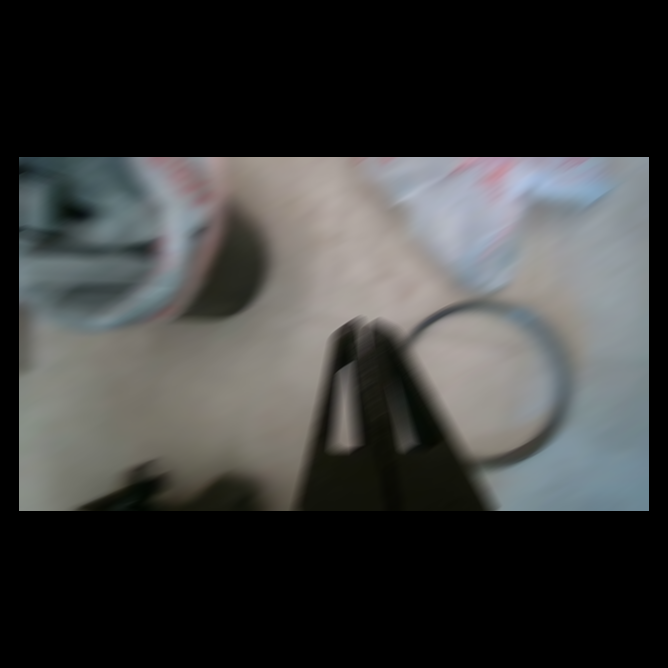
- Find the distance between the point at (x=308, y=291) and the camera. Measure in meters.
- 0.623 metres
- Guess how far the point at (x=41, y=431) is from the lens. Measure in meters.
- 0.737 metres
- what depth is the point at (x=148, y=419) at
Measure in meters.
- 0.686 metres
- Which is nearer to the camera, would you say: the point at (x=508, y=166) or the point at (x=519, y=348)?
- the point at (x=508, y=166)
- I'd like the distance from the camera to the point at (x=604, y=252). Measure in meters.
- 0.530 metres
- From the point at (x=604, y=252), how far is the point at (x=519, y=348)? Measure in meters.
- 0.177 metres
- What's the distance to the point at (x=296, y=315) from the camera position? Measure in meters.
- 0.628 metres
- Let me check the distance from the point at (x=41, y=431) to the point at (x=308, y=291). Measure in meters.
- 0.612 metres
